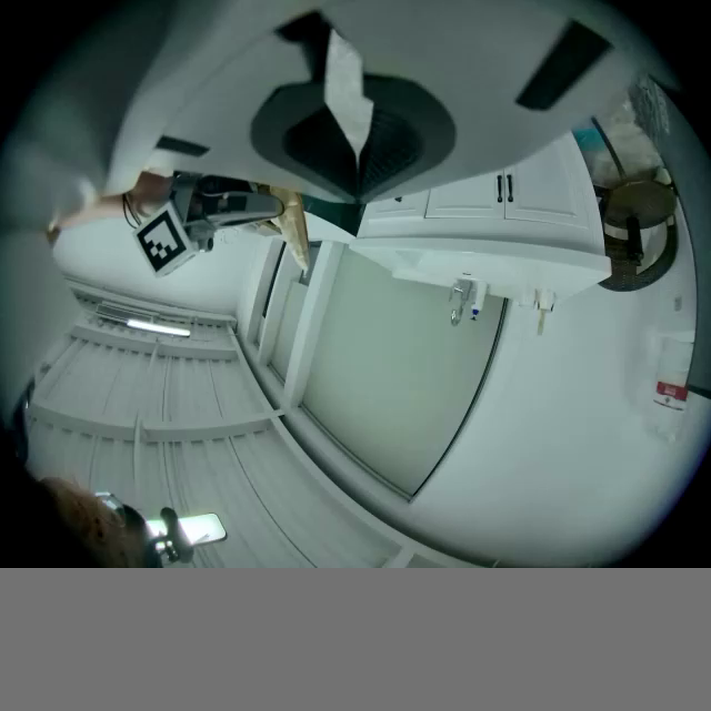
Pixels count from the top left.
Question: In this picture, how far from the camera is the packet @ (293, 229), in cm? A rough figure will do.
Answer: 22

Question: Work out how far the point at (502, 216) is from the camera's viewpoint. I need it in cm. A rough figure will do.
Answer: 42

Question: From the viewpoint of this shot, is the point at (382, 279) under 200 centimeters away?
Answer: Yes

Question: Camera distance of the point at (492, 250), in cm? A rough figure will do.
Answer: 41

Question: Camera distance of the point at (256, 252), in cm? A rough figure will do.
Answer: 349

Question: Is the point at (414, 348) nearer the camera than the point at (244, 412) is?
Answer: Yes

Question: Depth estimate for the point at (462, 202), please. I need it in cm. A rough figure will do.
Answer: 52

